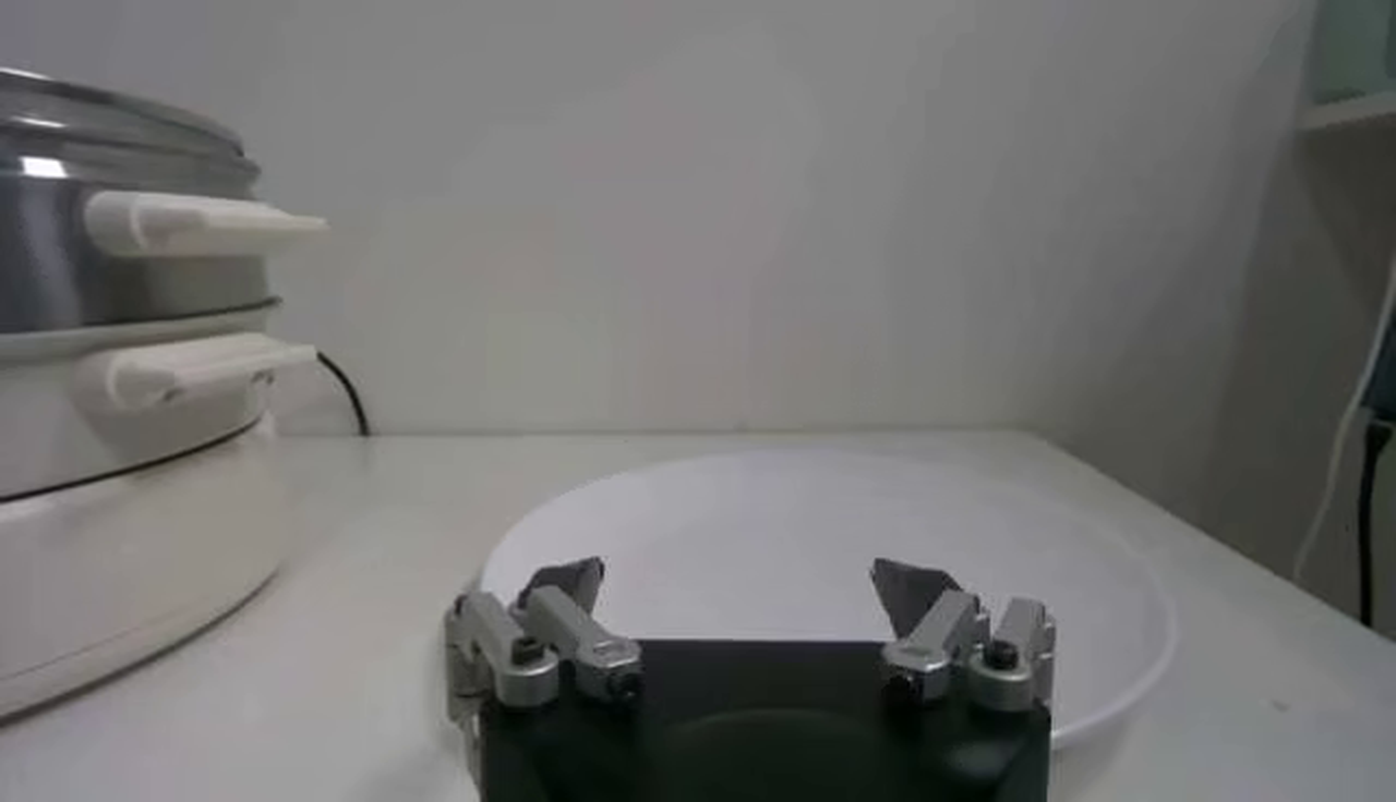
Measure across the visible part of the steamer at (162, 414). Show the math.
Actual size ~ 23.2 cm
Opposite edges: (162, 103), (162, 650)
Apparent size = 650 - 103 = 547 px
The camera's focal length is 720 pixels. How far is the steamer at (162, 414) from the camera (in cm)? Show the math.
Distance from the camera = focal length * actual size / apparent size = 720 * 23.2 / 547 = 30.5 cm
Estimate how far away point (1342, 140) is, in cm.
63.9
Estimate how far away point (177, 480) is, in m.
0.312
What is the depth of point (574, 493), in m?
0.428
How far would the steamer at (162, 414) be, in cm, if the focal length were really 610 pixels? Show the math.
Distance from the camera = focal length * actual size / apparent size = 610 * 23.2 / 547 = 25.9 cm
